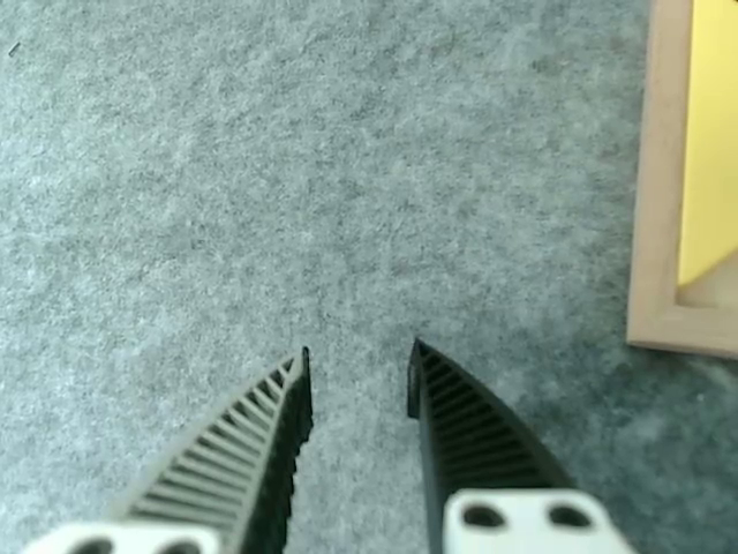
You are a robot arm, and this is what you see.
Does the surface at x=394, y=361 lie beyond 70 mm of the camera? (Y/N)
Y
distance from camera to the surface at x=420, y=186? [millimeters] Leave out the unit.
169
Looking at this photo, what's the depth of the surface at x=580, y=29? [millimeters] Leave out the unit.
165
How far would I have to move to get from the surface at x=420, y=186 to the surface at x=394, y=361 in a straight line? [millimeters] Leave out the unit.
57
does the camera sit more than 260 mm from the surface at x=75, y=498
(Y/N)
N
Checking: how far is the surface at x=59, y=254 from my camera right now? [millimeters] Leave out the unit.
215
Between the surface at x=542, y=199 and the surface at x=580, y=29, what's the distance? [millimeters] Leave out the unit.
58
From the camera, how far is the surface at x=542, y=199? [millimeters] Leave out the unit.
154
